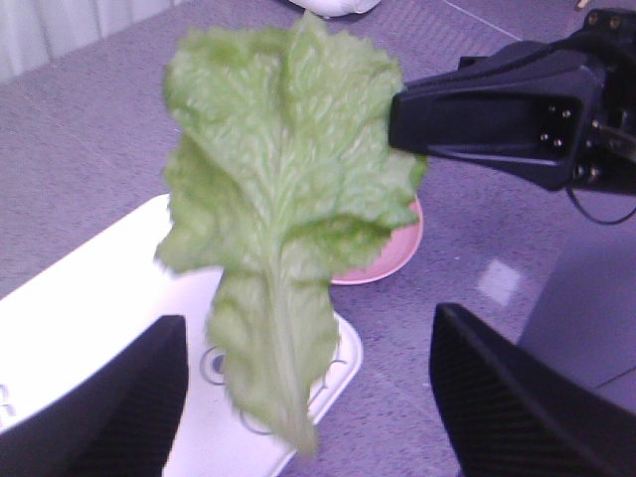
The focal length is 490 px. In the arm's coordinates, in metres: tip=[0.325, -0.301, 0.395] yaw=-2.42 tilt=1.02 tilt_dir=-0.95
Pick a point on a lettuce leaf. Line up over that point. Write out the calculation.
Lettuce leaf: pixel (292, 191)
Spot straight below the gripper: (265, 428)
Offset right in the image ≈ 0.001 m
Offset up in the image ≈ 0.077 m
Image right, in the arm's axes = (cos(yaw), sin(yaw)) = (cos(-2.42), sin(-2.42)) = (-0.751, -0.661)
Image up, in the arm's axes = (-sin(yaw), cos(yaw)) = (0.661, -0.751)
Move = offset right × image right + offset up × image up = 0.001 × (-0.751, -0.661) + 0.077 × (0.661, -0.751) = (0.050, -0.058) m
Target = tip + move = (0.325, -0.301) + (0.050, -0.058) = (0.375, -0.359) m
Distance to move = √(0.050² + (-0.058)²) = 0.077 m
Lined up to begin with (within 0.02 m)? 0.077 ≥ 0.02, so no
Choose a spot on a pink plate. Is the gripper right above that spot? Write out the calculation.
Pink plate: pixel (400, 248)
Spot straight below the gripper: (265, 428)
Offset right in the image ≈ 0.165 m
Offset up in the image ≈ 0.245 m
Image right, in the arm's axes = (cos(yaw), sin(yaw)) = (cos(-2.42), sin(-2.42)) = (-0.751, -0.661)
Image up, in the arm's axes = (-sin(yaw), cos(yaw)) = (0.661, -0.751)
Move = offset right × image right + offset up × image up = 0.165 × (-0.751, -0.661) + 0.245 × (0.661, -0.751) = (0.038, -0.293) m
Target = tip + move = (0.325, -0.301) + (0.038, -0.293) = (0.363, -0.594) m
Distance to move = √(0.038² + (-0.293)²) = 0.295 m
Lined up (within 0.02 m)? 0.295 ≥ 0.02, so no
